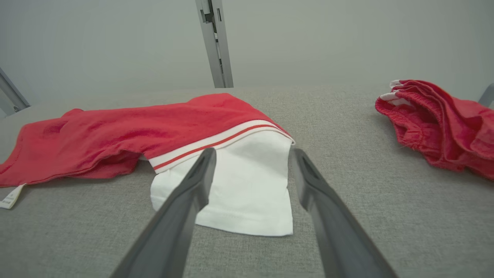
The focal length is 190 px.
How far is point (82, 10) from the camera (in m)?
0.599
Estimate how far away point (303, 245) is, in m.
0.151
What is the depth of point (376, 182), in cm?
18.8
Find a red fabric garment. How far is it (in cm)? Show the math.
Position in the image: (443, 124)
Edges: (426, 159), (453, 97)
Size in pixels = sqrt((453 - 426)**2 + (159 - 97)**2) = 68 px
True size ~ 6.8 cm
Depth = focal length * true size / size in pixels = 190 * 6.8 / 68 = 19.0 cm
